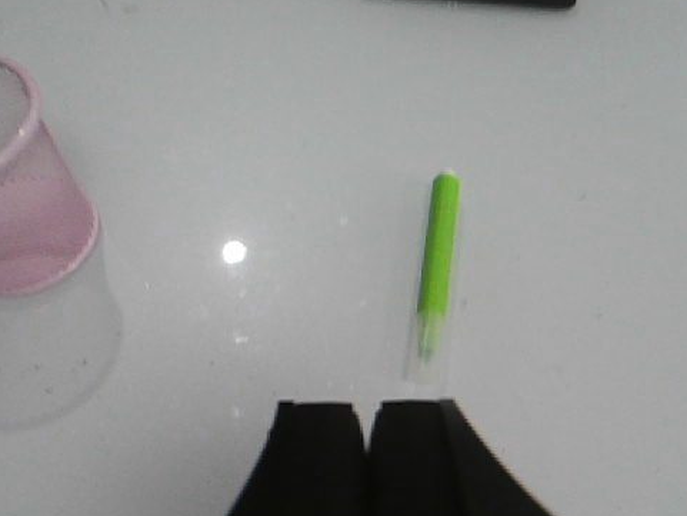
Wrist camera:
<question>Nearer to camera: the point at (376, 365), or the point at (250, 100)? Answer in JSON.</question>
<answer>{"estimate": "point at (376, 365)"}</answer>
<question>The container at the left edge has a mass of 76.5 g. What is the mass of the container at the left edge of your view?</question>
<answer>76.5 g</answer>
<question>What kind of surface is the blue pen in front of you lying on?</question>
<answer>The pen is green, not blue, and it is lying on a pale, shiny surface.</answer>
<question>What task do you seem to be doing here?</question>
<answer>Probably putting the pen in the cup</answer>
<question>Distance from camera to the green marker @ (437, 266): does it exceed 90 centimetres? Answer in JSON.</question>
<answer>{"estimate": false}</answer>
<question>Distance, the green marker @ (437, 266) to the point at (84, 325), in centimeters? Answer in JSON.</question>
<answer>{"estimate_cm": 19.1}</answer>
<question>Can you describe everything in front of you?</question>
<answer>A green pen or marker with a translucent end lies on a pale, shiny surface that reflects a bright light. A pink mesh-like cup stands at the left, partly out of view, and part of a black object shows at the top edge. My dark gripper fingers are at the bottom.</answer>
